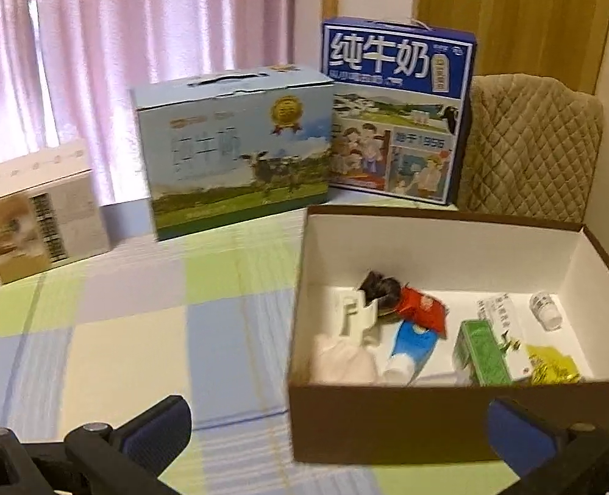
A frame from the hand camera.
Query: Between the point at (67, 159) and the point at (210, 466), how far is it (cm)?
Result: Approx. 45.5 cm.
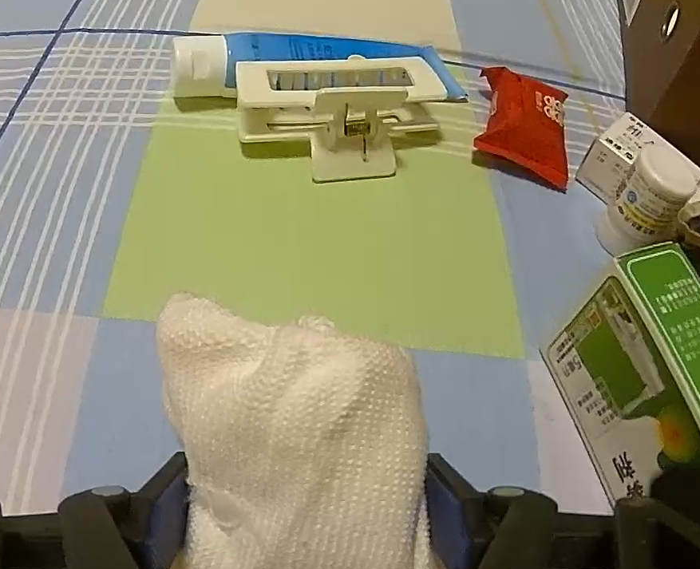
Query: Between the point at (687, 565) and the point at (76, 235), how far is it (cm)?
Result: Approx. 21.2 cm.
